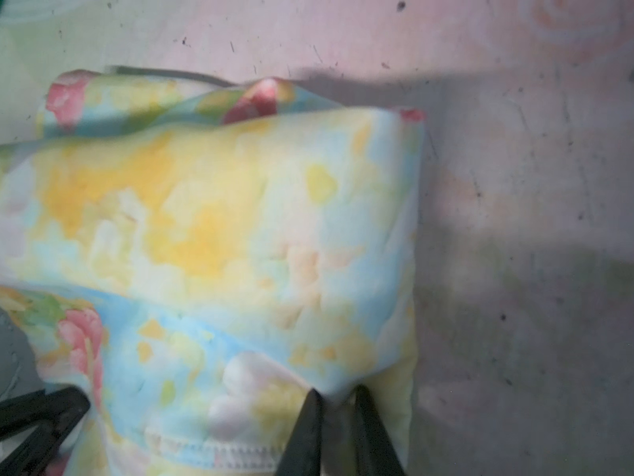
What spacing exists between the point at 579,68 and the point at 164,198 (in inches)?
5.05

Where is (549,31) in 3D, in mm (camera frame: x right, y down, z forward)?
(72, -60, 81)

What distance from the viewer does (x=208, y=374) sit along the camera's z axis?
91mm

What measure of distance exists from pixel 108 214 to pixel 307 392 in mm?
81

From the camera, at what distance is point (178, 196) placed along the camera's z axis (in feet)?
0.258

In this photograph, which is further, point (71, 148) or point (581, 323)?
point (71, 148)

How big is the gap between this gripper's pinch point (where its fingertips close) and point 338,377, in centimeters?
1.9

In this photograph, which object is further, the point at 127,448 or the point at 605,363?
the point at 127,448

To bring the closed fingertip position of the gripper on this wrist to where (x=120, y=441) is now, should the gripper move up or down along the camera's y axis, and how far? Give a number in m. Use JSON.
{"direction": "down", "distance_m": 0.017}

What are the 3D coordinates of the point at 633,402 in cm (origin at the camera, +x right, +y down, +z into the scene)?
(9.0, 4.4, 6.9)

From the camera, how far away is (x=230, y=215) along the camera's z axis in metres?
0.075

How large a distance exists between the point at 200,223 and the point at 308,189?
33 mm

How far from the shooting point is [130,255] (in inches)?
3.39

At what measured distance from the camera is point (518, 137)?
0.270ft

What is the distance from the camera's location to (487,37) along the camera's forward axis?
8.7 cm

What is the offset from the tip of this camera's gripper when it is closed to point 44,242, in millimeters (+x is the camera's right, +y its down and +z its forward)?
(-95, -52, 3)

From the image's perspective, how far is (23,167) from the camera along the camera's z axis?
0.321 ft

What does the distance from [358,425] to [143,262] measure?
7.8cm

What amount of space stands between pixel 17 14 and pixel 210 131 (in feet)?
0.720

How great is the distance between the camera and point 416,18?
9.6 cm

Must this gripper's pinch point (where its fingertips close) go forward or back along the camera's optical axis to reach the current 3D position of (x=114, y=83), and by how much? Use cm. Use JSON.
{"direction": "forward", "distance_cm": 2.8}

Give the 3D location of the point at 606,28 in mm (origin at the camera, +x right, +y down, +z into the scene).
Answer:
(85, -58, 76)

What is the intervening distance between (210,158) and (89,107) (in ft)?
0.283

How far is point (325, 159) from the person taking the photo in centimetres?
6.8
